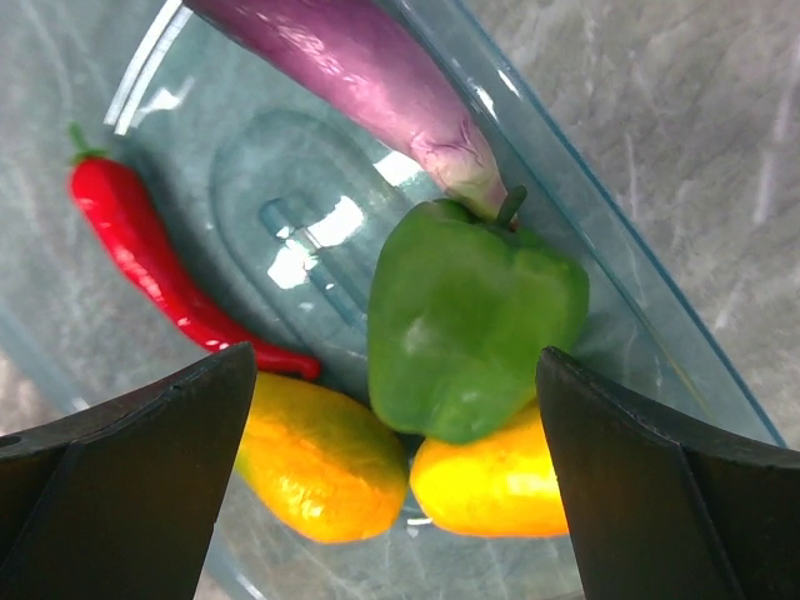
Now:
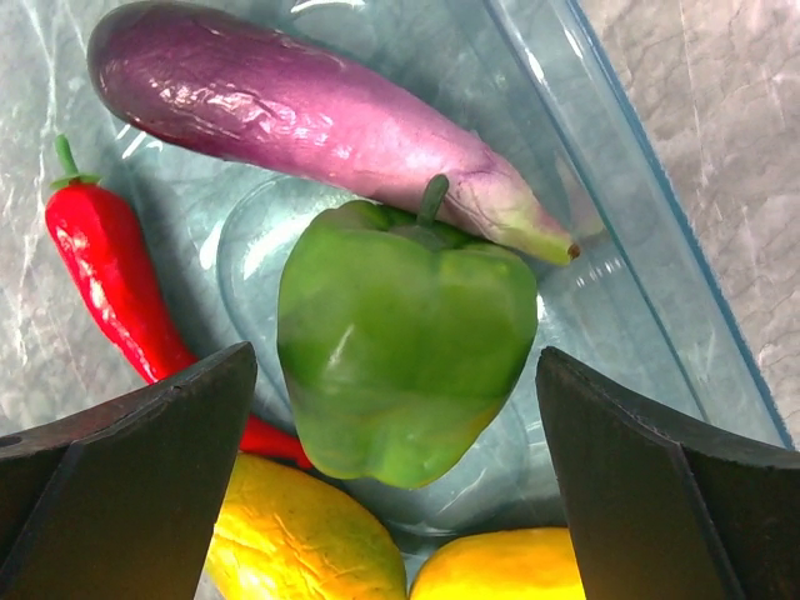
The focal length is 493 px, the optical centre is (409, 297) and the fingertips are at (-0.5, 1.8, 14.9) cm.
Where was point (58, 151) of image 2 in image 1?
[70, 134]
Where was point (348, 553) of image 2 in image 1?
[342, 435]
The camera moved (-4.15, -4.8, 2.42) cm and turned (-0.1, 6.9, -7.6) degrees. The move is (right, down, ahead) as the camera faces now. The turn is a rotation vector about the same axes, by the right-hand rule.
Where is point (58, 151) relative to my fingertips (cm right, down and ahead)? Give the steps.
In image 1: (70, 134)
Lens distortion: small
Without the rotation = (70, 134) rotated by (0.1, -6.9, 7.6) degrees = (2, 66)
Disparity in y = 66 − 151 = -85 px
Pixels from centre = 66 − 297 = -231 px
Depth = (focal length × move down − pixels from centre × move ahead) / disparity = (493 × (-4.8) − (-231) × 2.42) / (-85) = (-2366.4 − (-559.02)) / (-85) = -1807.38 / (-85) = 21.3 cm
Right of the camera ≈ -15.4 cm
Down from the camera ≈ -6.4 cm
From the fingertips = (right, down, depth) − fingertips = (-15.4, -6.4, 21.3) − (-0.5, 1.8, 14.9) = (-14.9, -8.2, 6.4) cm
Would the fingertips close on that exact spot? no
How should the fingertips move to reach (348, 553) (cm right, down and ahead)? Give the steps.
In image 1: (342, 435)
Lens distortion: small
Without the rotation = (342, 435) rotated by (0.1, -6.9, 7.6) degrees = (262, 423)
Disparity in y = 423 − 553 = -130 px
Pixels from centre = 423 − 297 = 126 px
Depth = (focal length × move down − pixels from centre × move ahead) / disparity = (493 × (-4.8) − 126 × 2.42) / (-130) = (-2366.4 − 304.92) / (-130) = -2671.32 / (-130) = 20.5 cm
Right of the camera = (x − centre x) × depth / focal length = (348 − 409) × 20.5 / 493 = -2.5 cm
Down from the camera = (y − centre y) × depth / focal length = (553 − 297) × 20.5 / 493 = 10.6 cm
From the fingertips = (right, down, depth) − fingertips = (-2.5, 10.6, 20.5) − (-0.5, 1.8, 14.9) = (-2.0, 8.8, 5.6) cm
Would the fingertips close on that exact spot? no
